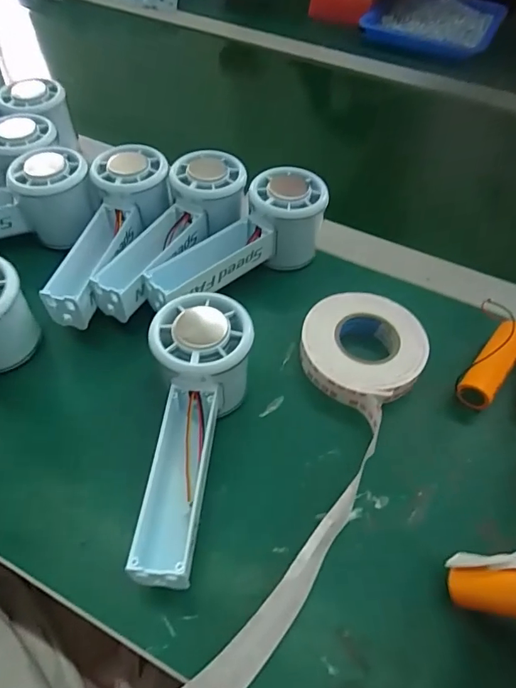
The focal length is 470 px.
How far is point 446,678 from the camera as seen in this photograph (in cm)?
21.6

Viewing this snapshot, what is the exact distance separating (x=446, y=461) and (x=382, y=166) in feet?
3.10

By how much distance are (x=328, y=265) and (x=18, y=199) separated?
9.49 inches

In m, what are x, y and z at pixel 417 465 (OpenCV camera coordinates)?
(0.096, 0.073, 0.284)

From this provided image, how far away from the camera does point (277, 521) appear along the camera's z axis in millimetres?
260

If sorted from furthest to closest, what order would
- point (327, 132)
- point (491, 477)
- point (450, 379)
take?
point (327, 132) > point (450, 379) > point (491, 477)

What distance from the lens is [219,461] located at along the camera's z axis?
279 millimetres

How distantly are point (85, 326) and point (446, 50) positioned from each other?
0.62 meters

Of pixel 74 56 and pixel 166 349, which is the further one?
pixel 74 56

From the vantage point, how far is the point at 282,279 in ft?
1.23

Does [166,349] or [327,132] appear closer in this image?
[166,349]

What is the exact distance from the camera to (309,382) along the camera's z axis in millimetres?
317

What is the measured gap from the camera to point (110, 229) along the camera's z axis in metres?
0.37

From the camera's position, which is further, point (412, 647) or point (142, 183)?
point (142, 183)

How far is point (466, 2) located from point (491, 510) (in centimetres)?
80.0

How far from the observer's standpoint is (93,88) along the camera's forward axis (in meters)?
1.15

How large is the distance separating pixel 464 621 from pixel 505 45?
901mm

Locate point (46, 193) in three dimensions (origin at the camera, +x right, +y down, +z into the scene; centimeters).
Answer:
(-15.3, -10.9, 34.1)

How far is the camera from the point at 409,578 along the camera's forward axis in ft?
0.80

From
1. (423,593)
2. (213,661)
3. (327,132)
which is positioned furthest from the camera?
(327,132)

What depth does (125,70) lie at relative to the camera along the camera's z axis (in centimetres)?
105.9

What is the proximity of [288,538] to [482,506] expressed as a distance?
4.50 inches

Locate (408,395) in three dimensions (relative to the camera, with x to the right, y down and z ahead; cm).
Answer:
(9.9, 3.4, 31.2)
